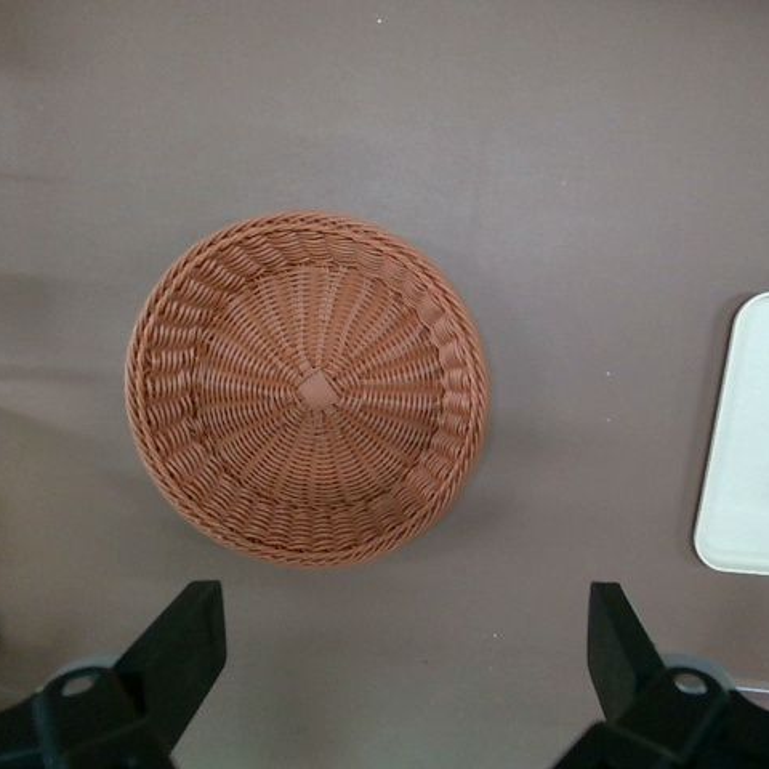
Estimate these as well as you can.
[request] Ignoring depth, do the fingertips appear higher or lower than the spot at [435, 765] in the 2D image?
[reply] higher
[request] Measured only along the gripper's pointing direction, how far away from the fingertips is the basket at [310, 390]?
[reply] 38.5cm
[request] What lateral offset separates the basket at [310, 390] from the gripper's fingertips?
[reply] 11.5cm left
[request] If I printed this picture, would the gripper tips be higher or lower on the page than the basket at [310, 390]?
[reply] lower
